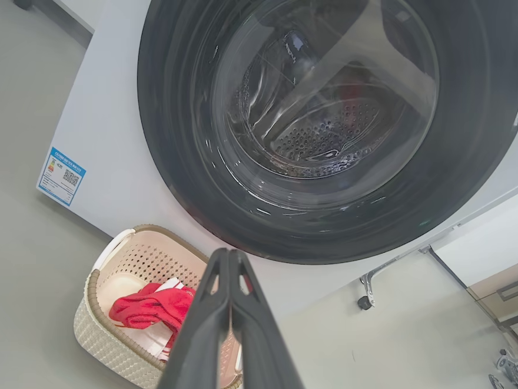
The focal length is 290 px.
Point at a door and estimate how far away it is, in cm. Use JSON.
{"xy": [178, 148], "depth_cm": 40.4}
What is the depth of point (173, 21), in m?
0.317
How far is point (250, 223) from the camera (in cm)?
45.0
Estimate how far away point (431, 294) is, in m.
2.059
